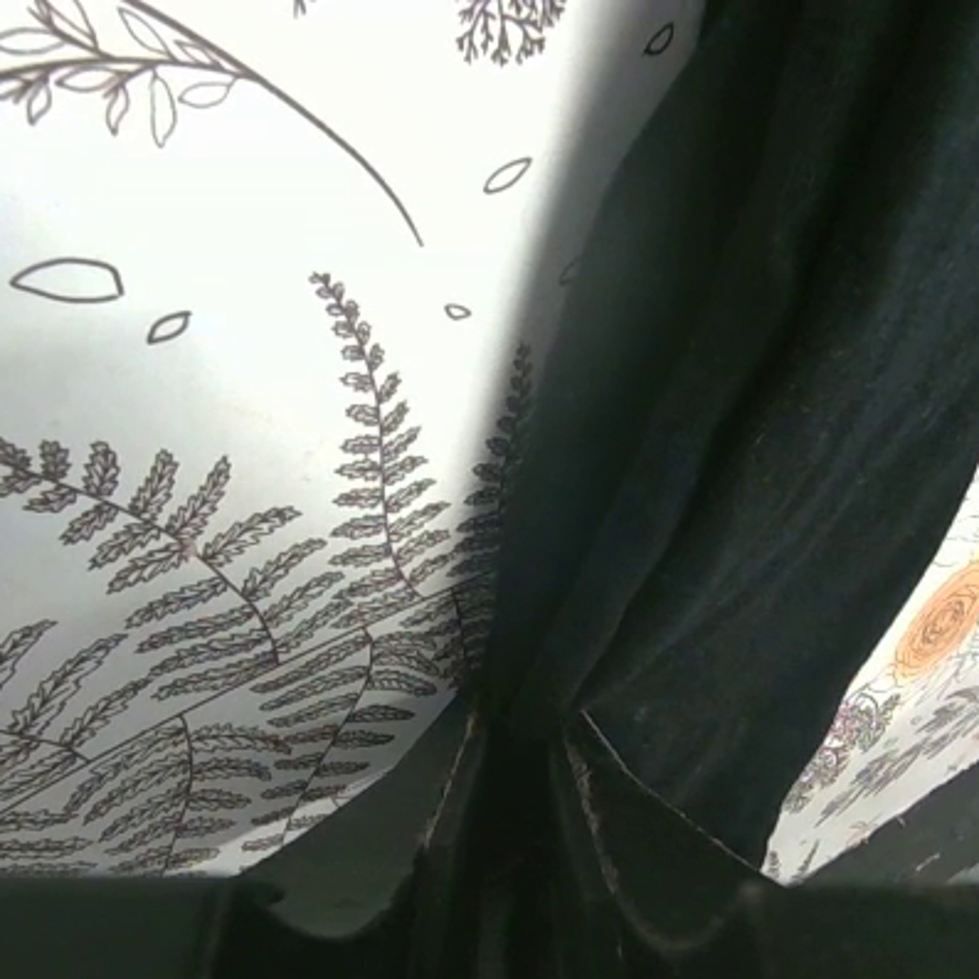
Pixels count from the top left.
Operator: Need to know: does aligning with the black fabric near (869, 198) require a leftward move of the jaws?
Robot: no
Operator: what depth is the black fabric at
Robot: 4.6 in
